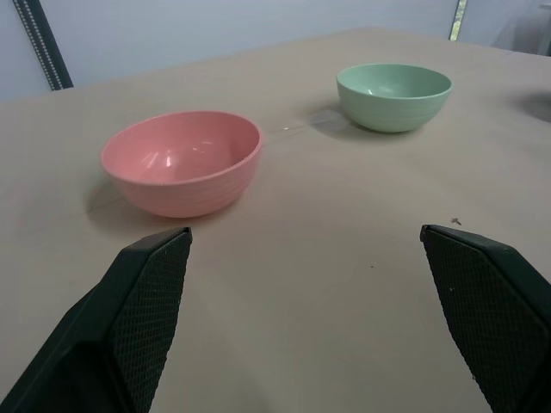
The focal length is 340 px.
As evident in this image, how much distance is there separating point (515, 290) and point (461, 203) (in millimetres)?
244

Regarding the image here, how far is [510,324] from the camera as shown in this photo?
65 millimetres

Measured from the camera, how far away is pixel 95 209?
0.297 metres

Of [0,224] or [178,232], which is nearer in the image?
[178,232]

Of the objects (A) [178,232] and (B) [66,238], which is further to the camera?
(B) [66,238]

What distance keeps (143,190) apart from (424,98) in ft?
0.897

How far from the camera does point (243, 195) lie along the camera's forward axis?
30.1cm

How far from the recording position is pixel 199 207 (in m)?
0.252

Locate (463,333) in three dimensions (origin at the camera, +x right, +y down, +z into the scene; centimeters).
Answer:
(4.5, 3.0, 8.0)

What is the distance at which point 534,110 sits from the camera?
42.7 centimetres

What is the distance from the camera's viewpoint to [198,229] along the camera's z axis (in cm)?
26.8

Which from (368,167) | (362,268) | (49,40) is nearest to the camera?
(362,268)

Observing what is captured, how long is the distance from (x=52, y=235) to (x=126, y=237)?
6.8 cm

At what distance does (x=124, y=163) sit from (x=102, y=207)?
0.048 metres

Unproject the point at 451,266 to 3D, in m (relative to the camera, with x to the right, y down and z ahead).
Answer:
(0.045, 0.015, 0.086)

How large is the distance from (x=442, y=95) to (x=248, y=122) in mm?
201

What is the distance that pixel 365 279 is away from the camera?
0.220 m

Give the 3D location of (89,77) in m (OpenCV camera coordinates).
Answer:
(-0.385, -0.271, 0.697)

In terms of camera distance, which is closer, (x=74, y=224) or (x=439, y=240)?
(x=439, y=240)

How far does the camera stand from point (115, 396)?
0.061m

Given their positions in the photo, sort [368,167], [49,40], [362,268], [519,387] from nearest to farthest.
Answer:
[519,387] < [362,268] < [368,167] < [49,40]

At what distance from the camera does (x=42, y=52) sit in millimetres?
622

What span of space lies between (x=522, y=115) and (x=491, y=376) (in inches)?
18.08
